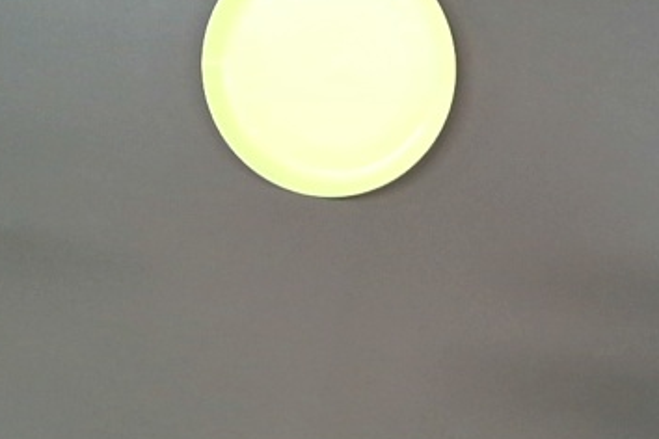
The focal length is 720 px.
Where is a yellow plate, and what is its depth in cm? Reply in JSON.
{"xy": [326, 56], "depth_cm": 53.2}
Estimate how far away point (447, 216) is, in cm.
55.4
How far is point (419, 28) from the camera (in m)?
0.520
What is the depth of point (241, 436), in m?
0.602
